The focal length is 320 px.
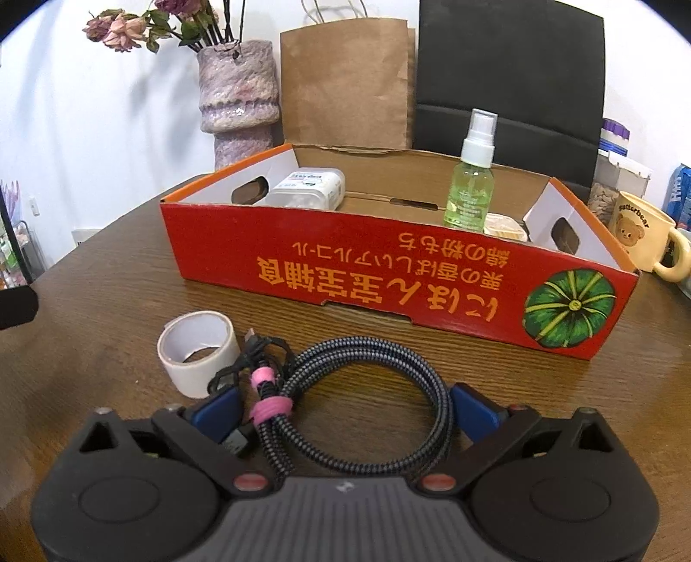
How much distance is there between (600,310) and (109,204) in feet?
3.562

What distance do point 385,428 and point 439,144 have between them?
0.356 meters

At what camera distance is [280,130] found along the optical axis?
1.566 feet

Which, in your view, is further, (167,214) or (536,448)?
(167,214)

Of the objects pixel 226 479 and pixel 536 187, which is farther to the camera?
pixel 536 187

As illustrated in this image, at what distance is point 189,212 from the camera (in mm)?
196

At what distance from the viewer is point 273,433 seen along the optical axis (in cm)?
11.6

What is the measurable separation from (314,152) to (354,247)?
257 mm

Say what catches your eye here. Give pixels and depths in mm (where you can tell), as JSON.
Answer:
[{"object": "white plastic container", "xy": [309, 188], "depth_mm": 292}, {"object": "coiled braided cable", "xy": [366, 389]}, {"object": "white tape roll", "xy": [197, 350]}, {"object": "yellow bear mug", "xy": [643, 234]}, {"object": "small round jar", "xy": [505, 227], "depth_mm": 248}, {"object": "green spray bottle", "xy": [470, 182], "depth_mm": 199}]

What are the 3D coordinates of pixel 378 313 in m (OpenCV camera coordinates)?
(0.021, 0.001, 0.210)

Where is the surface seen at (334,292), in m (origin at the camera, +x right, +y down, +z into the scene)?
(-0.007, -0.012, 0.202)

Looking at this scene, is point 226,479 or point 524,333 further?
point 524,333

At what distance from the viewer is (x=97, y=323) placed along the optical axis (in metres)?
0.204

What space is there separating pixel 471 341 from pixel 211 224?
185 millimetres

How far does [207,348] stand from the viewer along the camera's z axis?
18.2 centimetres

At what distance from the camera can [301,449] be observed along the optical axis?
11.1cm

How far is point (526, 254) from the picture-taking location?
0.472 ft

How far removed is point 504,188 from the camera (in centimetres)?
31.9
